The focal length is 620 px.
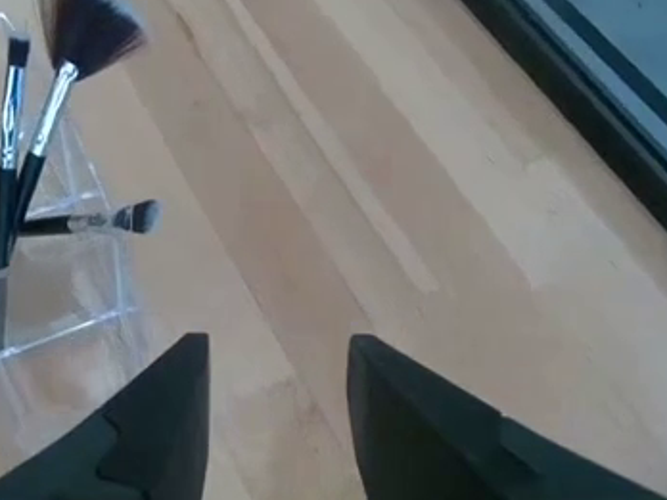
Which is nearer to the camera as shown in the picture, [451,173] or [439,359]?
[439,359]

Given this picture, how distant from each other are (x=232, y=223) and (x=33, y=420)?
14.0 cm

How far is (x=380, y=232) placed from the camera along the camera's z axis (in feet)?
1.14

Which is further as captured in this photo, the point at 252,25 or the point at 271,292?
the point at 252,25

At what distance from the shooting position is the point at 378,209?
1.163ft

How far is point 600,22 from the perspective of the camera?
6.674 ft

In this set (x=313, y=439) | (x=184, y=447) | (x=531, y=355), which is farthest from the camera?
(x=531, y=355)

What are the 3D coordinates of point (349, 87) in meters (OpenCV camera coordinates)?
(0.008, -0.100, 0.398)

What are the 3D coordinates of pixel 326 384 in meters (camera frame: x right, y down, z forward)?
(-0.004, 0.063, 0.295)

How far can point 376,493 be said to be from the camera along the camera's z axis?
3.75 inches

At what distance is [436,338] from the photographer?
320mm

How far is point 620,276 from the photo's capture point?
36.4 cm

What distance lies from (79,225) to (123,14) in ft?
0.28

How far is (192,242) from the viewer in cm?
31.9

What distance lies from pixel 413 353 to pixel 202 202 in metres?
0.13

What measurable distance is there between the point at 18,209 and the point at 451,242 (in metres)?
0.22

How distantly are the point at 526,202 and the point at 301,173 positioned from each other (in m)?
0.13

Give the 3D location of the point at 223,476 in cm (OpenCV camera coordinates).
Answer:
(-4.8, 9.8, 26.4)

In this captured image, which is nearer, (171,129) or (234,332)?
(234,332)

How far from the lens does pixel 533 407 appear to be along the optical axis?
0.31 metres

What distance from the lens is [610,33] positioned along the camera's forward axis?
201.7 centimetres

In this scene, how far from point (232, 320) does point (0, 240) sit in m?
0.11

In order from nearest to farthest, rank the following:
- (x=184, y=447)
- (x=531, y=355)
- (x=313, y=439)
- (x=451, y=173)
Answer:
(x=184, y=447) < (x=313, y=439) < (x=531, y=355) < (x=451, y=173)
